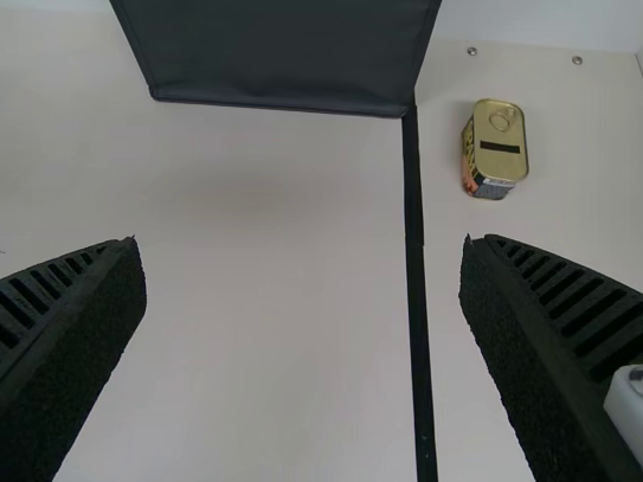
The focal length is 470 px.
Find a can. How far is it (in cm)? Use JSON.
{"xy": [494, 143], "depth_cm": 48.1}
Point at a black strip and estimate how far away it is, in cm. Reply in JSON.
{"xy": [412, 179], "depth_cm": 50.8}
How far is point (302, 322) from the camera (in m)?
0.432
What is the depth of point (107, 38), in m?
0.563
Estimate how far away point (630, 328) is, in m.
0.076
